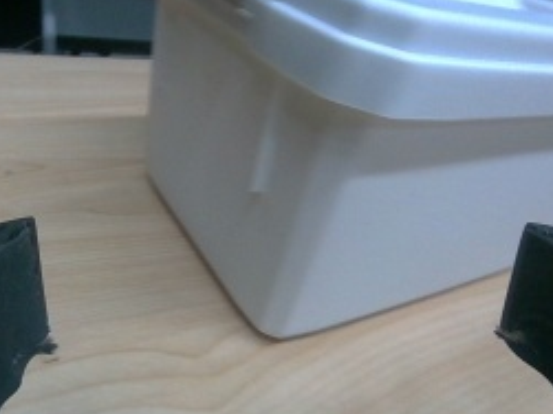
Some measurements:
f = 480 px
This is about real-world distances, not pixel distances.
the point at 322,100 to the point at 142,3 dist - 1.70 meters
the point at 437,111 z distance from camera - 0.15 meters
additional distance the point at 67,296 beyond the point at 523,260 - 0.11 meters
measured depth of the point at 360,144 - 0.16 meters
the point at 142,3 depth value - 1.64 meters
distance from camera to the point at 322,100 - 0.15 meters
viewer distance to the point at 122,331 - 0.20 meters
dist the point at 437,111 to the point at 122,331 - 0.15 meters
